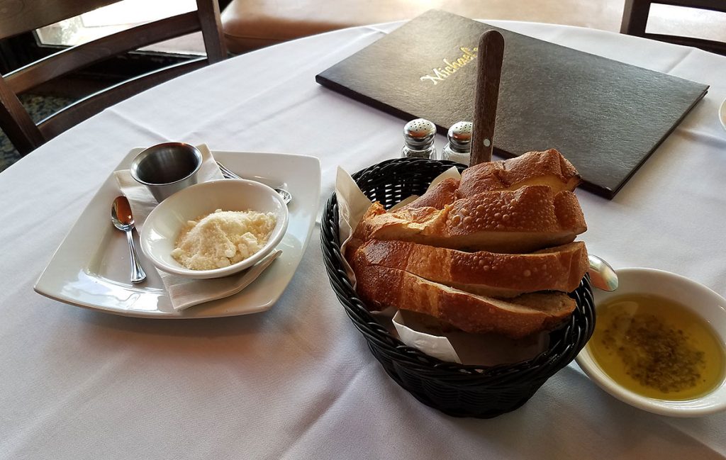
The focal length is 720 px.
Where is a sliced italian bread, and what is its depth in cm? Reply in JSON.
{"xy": [483, 222], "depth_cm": 43.3}
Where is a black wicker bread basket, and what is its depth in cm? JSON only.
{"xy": [429, 369], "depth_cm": 39.2}
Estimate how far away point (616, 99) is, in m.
0.684
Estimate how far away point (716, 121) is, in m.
0.662
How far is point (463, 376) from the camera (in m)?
0.387
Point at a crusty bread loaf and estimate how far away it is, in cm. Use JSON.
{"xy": [480, 247], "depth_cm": 45.0}
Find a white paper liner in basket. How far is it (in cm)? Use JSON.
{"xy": [410, 320], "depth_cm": 44.2}
